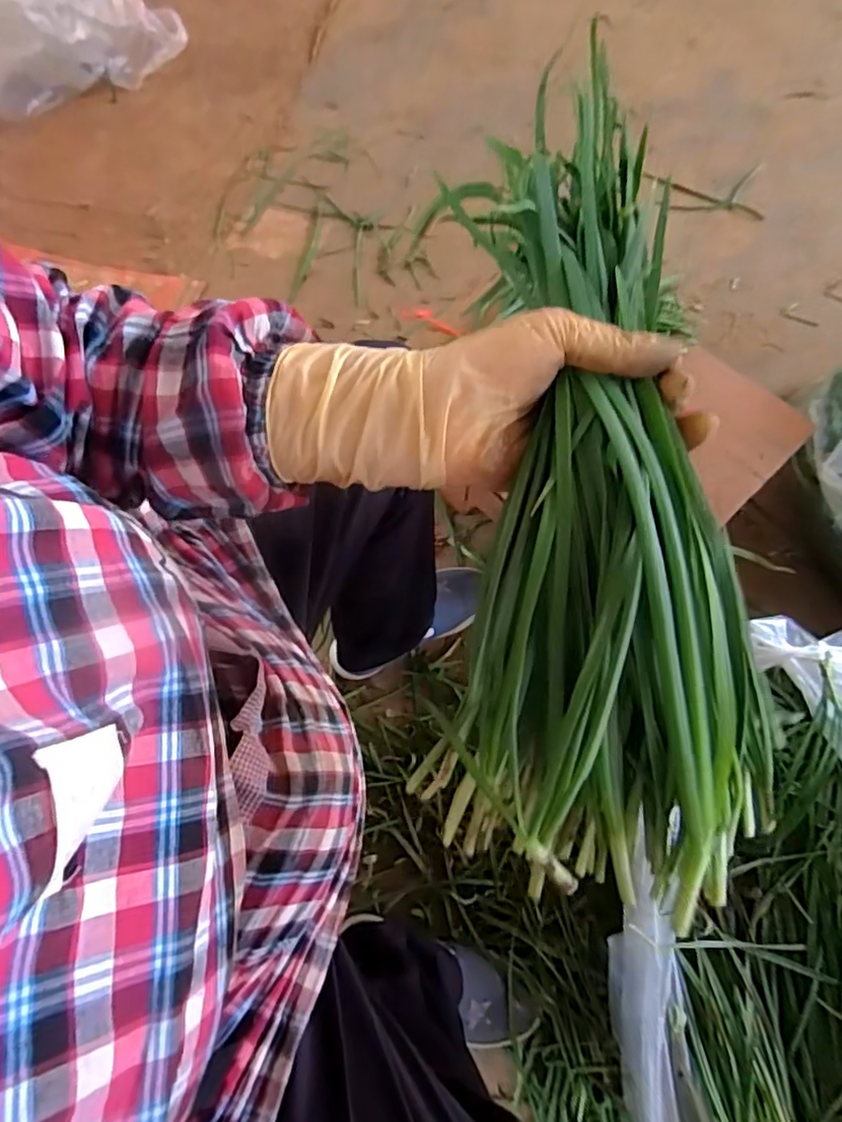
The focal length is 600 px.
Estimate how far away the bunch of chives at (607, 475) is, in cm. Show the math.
Edge pixels: (596, 22), (579, 877)
Actual span: about 39.2 cm
Apparent span = sqrt((596 - 579)^2 + (877 - 22)^2) = 855 px
Distance from the camera = focal length * actual span / apparent span = 600 * 39.2 / 855 = 27.5 cm
